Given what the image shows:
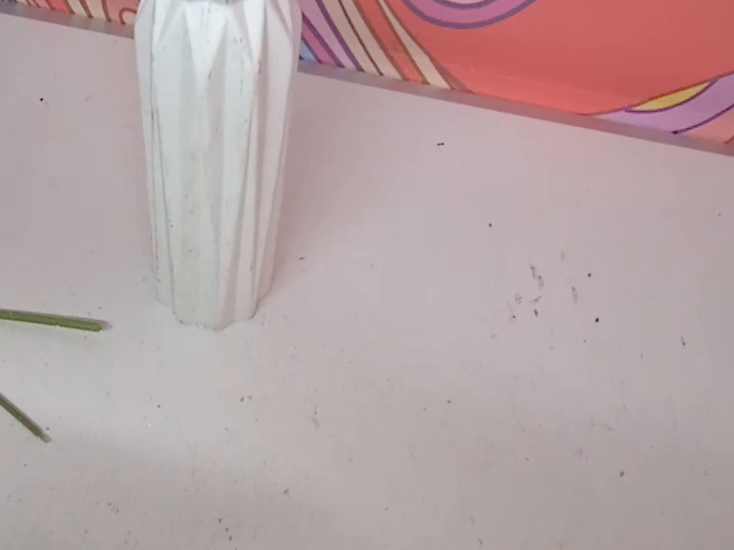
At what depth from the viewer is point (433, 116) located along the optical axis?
0.617 m

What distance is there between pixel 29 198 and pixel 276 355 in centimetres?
22.3

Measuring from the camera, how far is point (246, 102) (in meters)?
0.334

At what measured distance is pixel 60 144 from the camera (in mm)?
527

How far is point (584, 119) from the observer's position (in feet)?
2.170

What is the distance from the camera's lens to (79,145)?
529 millimetres

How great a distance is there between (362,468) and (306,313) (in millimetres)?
110

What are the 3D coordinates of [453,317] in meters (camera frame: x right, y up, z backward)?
(0.054, -0.030, -0.505)

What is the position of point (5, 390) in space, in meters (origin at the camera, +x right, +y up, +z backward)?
(-0.233, -0.068, -0.403)

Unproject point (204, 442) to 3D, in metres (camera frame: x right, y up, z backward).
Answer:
(-0.103, -0.098, -0.413)

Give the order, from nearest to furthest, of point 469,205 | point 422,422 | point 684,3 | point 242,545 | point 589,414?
point 242,545
point 422,422
point 589,414
point 469,205
point 684,3

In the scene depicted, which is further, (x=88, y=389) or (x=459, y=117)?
(x=459, y=117)

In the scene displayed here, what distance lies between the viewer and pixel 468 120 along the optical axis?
619 mm

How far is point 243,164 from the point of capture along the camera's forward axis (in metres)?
0.360

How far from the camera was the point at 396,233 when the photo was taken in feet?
1.768

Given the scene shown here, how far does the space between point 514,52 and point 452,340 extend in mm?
266

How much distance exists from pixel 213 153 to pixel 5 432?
211 millimetres

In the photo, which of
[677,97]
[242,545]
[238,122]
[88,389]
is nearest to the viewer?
[238,122]

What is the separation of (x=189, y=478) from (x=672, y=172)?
0.447 metres

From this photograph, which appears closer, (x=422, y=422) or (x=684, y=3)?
(x=422, y=422)

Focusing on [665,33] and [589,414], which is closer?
[589,414]

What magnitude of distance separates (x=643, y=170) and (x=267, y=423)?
36.9cm

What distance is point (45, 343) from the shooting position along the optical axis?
42.8 cm
